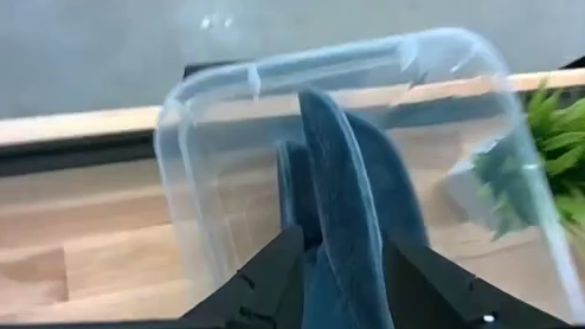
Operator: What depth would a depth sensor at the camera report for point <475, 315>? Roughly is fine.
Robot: Around 6cm
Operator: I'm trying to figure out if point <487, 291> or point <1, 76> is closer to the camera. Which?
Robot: Point <487, 291>
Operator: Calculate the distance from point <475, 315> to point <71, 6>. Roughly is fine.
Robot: Around 138cm
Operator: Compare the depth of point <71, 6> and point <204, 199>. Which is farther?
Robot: Point <71, 6>
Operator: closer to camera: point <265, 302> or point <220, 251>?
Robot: Point <265, 302>
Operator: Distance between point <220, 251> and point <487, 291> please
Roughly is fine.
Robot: Around 26cm
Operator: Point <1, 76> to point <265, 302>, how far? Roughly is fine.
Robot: Around 131cm
